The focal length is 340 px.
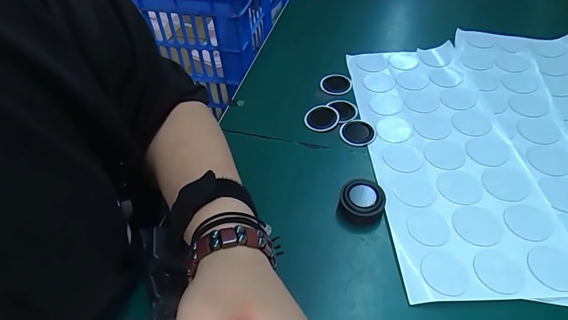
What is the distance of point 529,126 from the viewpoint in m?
0.355

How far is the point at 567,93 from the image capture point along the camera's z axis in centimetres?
37.9

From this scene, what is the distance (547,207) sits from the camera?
0.969 feet

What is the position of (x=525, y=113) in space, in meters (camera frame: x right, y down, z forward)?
(0.258, -0.049, 0.366)

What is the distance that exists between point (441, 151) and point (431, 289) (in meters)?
0.146

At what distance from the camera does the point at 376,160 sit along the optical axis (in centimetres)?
34.7

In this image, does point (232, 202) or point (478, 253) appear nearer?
point (232, 202)

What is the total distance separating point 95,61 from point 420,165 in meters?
0.287

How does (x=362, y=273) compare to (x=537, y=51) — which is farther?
(x=537, y=51)

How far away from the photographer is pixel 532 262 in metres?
0.264

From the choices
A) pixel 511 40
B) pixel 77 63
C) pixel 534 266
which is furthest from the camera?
pixel 511 40

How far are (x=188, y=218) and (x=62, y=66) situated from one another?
0.112m

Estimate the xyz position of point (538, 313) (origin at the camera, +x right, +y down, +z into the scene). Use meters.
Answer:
(0.181, 0.109, 0.244)

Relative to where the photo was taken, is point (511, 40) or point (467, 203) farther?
point (511, 40)

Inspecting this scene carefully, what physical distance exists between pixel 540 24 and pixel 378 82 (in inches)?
12.68

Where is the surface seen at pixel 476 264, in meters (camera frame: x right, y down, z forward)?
(0.150, 0.081, 0.266)

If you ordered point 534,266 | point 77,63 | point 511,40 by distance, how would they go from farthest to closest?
point 511,40, point 534,266, point 77,63

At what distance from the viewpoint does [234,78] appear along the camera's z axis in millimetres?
576

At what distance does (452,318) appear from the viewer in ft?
0.800

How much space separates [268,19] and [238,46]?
0.167 meters

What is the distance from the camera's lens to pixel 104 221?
21.7 centimetres

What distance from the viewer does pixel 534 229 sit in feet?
0.925

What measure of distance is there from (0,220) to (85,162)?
0.182 feet
